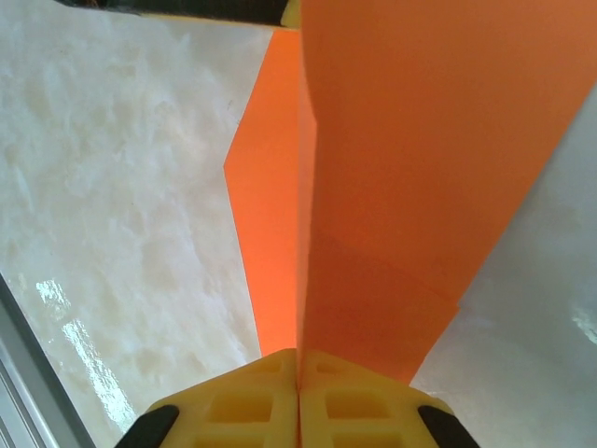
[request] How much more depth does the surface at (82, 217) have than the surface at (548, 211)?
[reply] 8.3 centimeters
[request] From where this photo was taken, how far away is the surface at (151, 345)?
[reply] 16.5 centimeters
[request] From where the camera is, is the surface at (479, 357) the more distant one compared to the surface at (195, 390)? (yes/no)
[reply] yes
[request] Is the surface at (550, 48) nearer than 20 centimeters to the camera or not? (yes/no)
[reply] yes
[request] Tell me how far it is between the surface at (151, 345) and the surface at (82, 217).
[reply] 7.2 centimeters
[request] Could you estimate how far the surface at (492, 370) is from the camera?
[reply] 10.5 centimeters
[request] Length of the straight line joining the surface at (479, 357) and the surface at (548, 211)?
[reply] 4.6 centimeters
